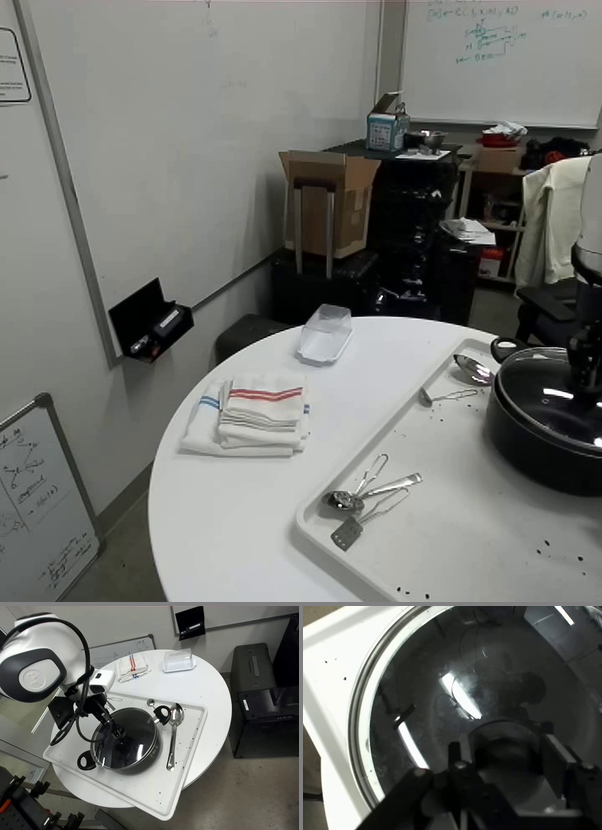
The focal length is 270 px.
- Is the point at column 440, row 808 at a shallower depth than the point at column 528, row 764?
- yes
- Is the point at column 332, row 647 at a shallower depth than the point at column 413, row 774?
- no
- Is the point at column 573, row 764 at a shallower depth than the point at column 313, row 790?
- yes
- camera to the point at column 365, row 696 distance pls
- about 238 millimeters
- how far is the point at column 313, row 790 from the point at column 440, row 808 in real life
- about 1363 millimeters
